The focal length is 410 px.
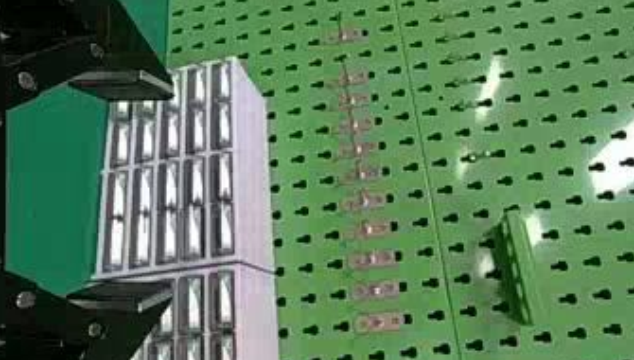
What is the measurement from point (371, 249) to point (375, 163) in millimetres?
152

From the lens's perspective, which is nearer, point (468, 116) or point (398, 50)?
point (468, 116)

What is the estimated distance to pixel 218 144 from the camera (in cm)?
63.0

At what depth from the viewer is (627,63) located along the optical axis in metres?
0.678

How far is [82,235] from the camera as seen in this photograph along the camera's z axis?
0.598 m

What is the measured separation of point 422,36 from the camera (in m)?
0.786

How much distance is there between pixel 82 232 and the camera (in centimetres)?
59.9

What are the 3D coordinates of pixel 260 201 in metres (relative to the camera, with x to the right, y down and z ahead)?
(-0.092, 0.036, 0.679)

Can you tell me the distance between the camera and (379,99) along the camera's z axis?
762 mm

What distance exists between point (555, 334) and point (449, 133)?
1.181 feet

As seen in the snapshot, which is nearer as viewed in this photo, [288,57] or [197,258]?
[197,258]

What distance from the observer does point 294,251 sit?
0.701m

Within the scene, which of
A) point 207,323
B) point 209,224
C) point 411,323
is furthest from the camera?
point 411,323

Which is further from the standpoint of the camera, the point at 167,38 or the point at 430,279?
the point at 167,38

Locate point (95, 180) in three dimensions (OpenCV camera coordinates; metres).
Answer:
(-0.334, 0.002, 0.642)

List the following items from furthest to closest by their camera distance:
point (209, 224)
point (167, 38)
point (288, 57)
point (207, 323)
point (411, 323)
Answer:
point (167, 38)
point (288, 57)
point (411, 323)
point (209, 224)
point (207, 323)

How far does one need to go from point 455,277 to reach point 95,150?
592mm

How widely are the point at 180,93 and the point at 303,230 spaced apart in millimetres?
297

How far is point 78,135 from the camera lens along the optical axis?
624 mm

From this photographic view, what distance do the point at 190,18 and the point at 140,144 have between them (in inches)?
16.06

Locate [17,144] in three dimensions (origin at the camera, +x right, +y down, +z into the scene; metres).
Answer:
(-0.366, -0.043, 0.527)

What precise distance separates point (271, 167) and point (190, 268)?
26.3 centimetres

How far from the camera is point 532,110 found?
689 millimetres
